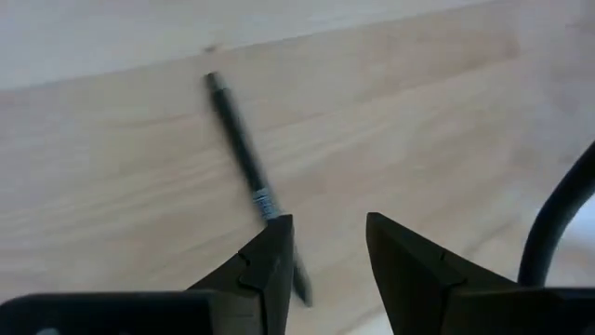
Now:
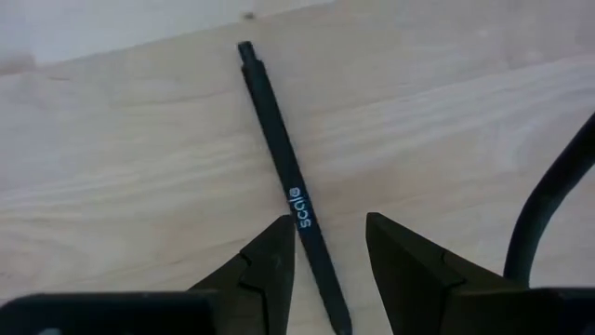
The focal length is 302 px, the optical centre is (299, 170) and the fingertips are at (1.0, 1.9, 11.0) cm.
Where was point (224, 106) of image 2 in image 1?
[192, 127]
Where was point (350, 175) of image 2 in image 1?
[298, 174]
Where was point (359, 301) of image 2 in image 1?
[313, 269]
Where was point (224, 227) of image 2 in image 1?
[193, 235]
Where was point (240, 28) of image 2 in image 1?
[203, 59]
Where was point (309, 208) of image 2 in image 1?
[274, 204]
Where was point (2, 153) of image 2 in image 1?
out of view
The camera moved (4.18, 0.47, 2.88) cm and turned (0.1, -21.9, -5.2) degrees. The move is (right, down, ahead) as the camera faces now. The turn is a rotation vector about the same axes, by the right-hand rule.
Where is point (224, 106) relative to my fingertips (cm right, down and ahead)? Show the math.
Match in image 1: (192, 127)
Lens distortion: small
Without the rotation = (192, 127) rotated by (-0.1, 21.9, 5.2) degrees = (315, 126)
Shift in x = 315 - 224 = 91 px
Pixels from centre = 315 - 299 = 16 px
Depth = (focal length * move right - pixels from centre * move ahead) / shift = (302 * 4.18 - 16 * 2.88) / 91 = (1262.36 - 46.08) / 91 = 1216.28 / 91 = 13.4 cm
Right of the camera = (x - centre x) * depth / focal length = (224 - 299) * 13.4 / 302 = -3.3 cm
Down from the camera = (y - centre y) * depth / focal length = (106 - 170) * 13.4 / 302 = -2.8 cm
From the fingertips = (right, down, depth) - fingertips = (-3.3, -2.8, 13.4) - (1.0, 1.9, 11.0) = (-4.3, -4.7, 2.4) cm
Between the fingers? no
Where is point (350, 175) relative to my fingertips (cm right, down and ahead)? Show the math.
Match in image 1: (298, 174)
Lens distortion: small
Without the rotation = (298, 174) rotated by (-0.1, 21.9, 5.2) degrees = (419, 180)
Shift in x = 419 - 350 = 69 px
Pixels from centre = 419 - 299 = 120 px
Depth = (focal length * move right - pixels from centre * move ahead) / shift = (302 * 4.18 - 120 * 2.88) / 69 = (1262.36 - 345.6) / 69 = 916.76 / 69 = 13.3 cm
Right of the camera = (x - centre x) * depth / focal length = (350 - 299) * 13.3 / 302 = 2.2 cm
Down from the camera = (y - centre y) * depth / focal length = (175 - 170) * 13.3 / 302 = 0.2 cm
From the fingertips = (right, down, depth) - fingertips = (2.2, 0.2, 13.3) - (1.0, 1.9, 11.0) = (1.2, -1.7, 2.3) cm
Between the fingers? no
